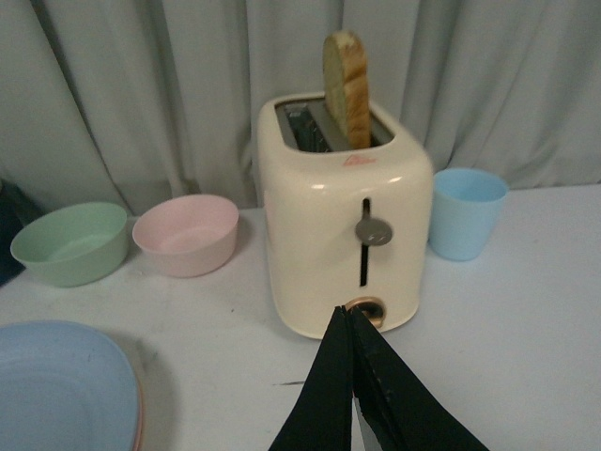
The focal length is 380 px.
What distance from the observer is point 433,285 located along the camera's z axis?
0.393 meters

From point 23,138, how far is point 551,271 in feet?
1.968

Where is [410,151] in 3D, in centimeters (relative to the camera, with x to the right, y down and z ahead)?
(8.0, -5.7, 27.3)

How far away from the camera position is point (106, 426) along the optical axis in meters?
0.265

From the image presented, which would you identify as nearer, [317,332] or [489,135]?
[317,332]

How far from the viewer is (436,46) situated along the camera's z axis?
0.409 metres

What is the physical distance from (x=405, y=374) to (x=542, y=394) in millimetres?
290

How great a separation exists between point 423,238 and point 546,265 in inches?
8.58

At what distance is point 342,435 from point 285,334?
11.51 inches

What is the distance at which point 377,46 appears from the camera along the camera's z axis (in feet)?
1.246

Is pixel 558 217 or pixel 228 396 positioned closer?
pixel 228 396

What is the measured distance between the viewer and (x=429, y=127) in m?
0.460

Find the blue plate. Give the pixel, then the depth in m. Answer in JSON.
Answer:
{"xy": [55, 385], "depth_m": 0.300}

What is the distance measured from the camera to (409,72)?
413 millimetres

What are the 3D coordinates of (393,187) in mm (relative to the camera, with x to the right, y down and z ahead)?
(62, -29, 252)

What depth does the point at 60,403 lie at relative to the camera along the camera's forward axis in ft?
0.946

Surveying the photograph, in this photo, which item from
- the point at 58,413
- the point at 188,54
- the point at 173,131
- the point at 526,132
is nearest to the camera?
the point at 58,413

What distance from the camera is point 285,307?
0.321m
